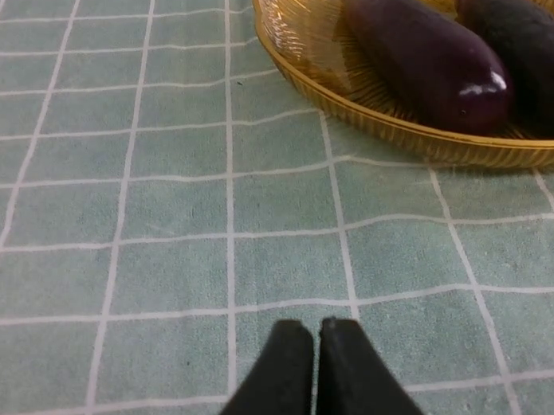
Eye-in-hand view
Of point <477, 401> and point <152, 208>, which sits deeper in the scene?

Point <152, 208> lies farther out.

How much distance separates the camera from point <270, 225>? No need to be exact.

Roughly 12 in from the viewpoint.

depth check: point <474, 362> beyond point <184, 203>?

No

Compute the depth of point <461, 62> in camera coordinates. No need to be exact.

I'd say 12 in.

